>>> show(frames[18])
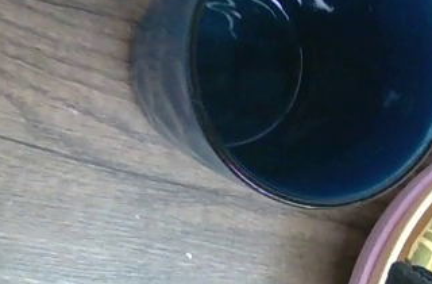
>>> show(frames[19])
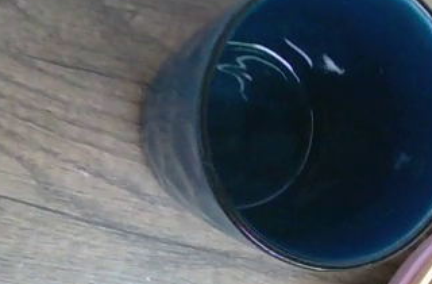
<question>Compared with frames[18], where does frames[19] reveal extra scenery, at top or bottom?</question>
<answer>top</answer>
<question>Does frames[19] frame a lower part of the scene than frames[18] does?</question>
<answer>no</answer>
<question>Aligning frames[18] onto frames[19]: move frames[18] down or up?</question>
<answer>down</answer>
